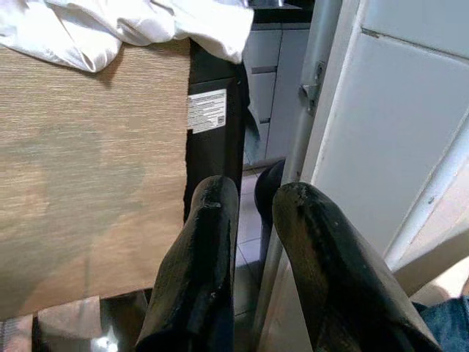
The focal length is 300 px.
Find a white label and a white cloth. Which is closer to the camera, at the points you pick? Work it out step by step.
White label: pixel (207, 106), depth ≈ 34.3 cm
White cloth: pixel (78, 34), depth ≈ 23.4 cm
Compare the depths: 23.4 < 34.3
Answer: white cloth
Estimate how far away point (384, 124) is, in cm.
25.9
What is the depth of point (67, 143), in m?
0.283
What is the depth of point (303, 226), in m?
0.075
